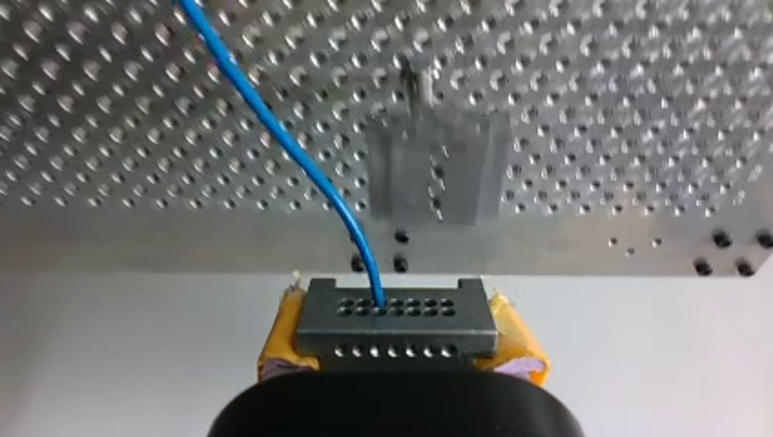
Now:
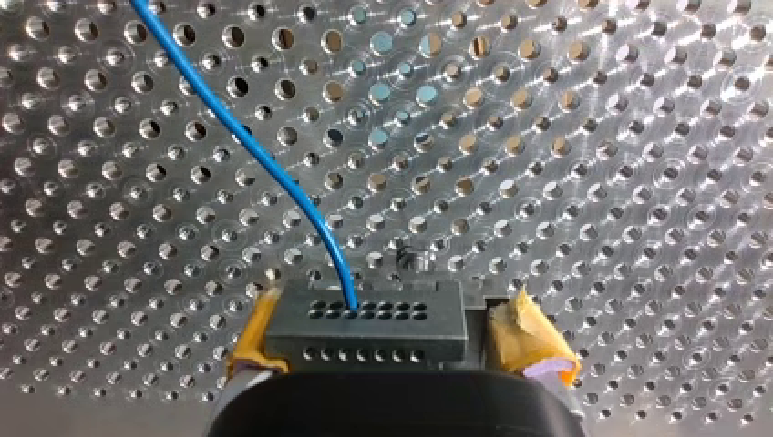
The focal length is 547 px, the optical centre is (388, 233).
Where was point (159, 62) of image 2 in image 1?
out of view
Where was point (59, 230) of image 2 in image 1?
[62, 52]
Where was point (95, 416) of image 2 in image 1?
[126, 222]
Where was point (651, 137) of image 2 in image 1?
out of view
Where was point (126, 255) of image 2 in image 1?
[134, 76]
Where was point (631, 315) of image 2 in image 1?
[621, 124]
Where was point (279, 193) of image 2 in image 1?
[281, 10]
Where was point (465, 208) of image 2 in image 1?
[471, 22]
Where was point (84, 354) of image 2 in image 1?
[109, 171]
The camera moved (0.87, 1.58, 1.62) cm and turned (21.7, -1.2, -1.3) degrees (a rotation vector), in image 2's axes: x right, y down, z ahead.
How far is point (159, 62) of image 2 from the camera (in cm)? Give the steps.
In image 1: out of view, so can't triangulate
Depth by eye: about 23.2 cm
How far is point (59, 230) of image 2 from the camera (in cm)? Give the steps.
In image 1: (62, 52)
Lens distortion: small
Corrected for the turn = (62, 52) rotated by (-21.7, 1.2, 1.3) degrees = (95, 260)
Disparity in x = 95 - 59 = 36 px
Pixels from centre = 95 - 388 = -293 px
Depth = (focal length * move right - pixels from centre * move ahead) / disparity = (547 * 0.87 - (-293) * 1.62) / 36 = (475.89 - (-474.66)) / 36 = 950.55 / 36 = 26.4 cm
